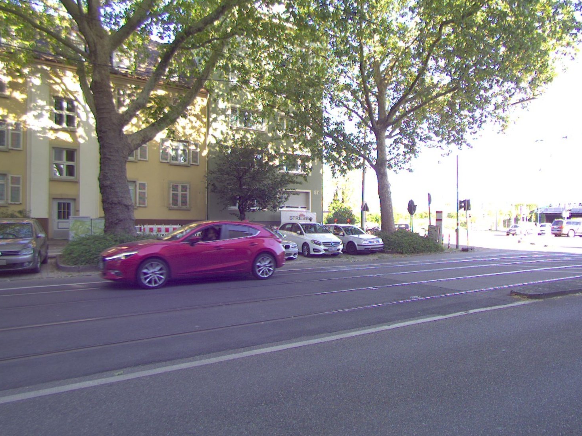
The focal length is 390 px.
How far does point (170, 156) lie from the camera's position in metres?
31.8

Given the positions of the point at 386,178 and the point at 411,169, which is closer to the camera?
the point at 386,178

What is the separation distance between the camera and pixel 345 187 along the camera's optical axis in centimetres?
6397

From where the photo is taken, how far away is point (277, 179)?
89.5ft

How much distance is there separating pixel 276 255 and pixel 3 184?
20.2 meters

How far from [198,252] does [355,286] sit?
360 cm

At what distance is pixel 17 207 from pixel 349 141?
1892 cm

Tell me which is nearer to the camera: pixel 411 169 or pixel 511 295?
pixel 511 295

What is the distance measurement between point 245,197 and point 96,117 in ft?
40.4

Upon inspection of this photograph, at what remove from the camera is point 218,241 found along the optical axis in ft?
30.6

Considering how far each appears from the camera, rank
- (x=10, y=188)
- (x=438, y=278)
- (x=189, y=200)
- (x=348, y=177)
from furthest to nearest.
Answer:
1. (x=348, y=177)
2. (x=189, y=200)
3. (x=10, y=188)
4. (x=438, y=278)

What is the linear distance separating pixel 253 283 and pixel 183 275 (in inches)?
87.1

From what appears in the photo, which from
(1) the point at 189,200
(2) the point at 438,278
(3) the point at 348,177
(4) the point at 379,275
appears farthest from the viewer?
(3) the point at 348,177

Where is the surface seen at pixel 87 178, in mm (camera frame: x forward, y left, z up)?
(24275, 12424, 2329)

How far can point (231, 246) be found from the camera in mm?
9416

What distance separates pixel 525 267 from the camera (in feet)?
39.2

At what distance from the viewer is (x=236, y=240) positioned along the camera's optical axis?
375 inches

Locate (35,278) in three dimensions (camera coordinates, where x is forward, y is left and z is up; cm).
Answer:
(1010, 645, -146)

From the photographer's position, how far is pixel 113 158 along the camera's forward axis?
46.9ft

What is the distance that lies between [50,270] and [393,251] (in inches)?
557

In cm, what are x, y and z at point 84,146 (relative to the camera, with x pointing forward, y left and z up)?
(2418, 1252, 417)

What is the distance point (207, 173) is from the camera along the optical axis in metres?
28.0

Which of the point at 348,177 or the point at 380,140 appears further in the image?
the point at 348,177
